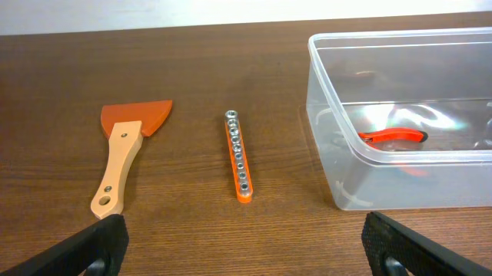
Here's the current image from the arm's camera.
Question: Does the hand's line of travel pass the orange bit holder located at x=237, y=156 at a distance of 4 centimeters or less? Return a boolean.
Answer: false

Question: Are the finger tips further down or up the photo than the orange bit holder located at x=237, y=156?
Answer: down

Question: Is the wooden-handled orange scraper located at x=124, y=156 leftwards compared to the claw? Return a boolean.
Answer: true

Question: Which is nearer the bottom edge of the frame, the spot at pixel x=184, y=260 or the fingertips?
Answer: the spot at pixel x=184, y=260

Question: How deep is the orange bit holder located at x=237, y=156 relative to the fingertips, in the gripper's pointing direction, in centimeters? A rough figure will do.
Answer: 16

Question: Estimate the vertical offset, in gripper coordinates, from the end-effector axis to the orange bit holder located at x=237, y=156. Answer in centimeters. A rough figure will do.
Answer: down 6

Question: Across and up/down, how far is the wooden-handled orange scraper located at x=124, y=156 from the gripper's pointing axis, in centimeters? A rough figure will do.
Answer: left 14; down 7

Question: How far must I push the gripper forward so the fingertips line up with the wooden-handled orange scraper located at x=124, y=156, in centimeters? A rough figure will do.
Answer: 17

